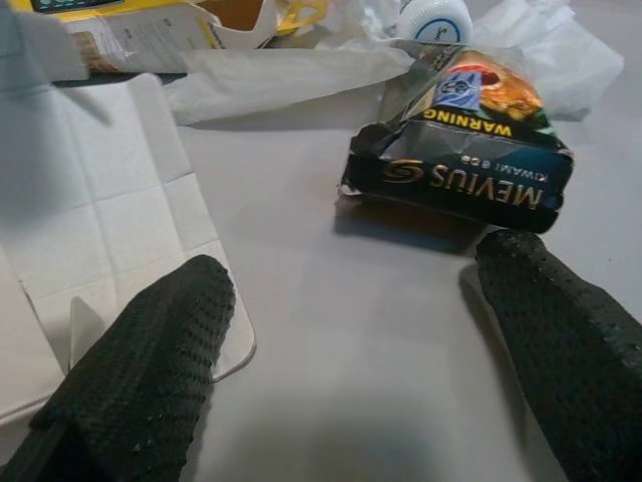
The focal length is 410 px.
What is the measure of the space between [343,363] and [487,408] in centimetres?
3.4

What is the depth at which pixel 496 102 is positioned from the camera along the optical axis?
0.369 ft

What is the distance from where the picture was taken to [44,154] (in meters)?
0.112

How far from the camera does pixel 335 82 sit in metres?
0.152

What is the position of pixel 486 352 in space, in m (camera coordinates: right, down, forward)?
(0.040, 0.027, 0.102)

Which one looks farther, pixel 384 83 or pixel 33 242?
pixel 384 83

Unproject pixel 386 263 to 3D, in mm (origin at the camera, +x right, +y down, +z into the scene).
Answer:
(18, 6, 119)

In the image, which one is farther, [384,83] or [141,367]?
[384,83]

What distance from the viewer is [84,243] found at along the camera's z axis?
4.21 inches

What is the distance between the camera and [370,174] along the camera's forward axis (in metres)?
0.107

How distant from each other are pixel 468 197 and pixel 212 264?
6.6cm

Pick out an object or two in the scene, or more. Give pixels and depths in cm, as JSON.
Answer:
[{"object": "dark cigarette pack", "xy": [461, 150], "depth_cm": 10.4}]

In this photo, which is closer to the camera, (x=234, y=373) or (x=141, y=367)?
(x=141, y=367)

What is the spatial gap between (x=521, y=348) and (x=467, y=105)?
6.5 centimetres

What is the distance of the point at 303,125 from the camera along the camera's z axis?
0.165 metres

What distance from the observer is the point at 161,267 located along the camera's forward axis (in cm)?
10.8

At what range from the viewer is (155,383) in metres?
0.062

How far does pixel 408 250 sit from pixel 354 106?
0.078 meters
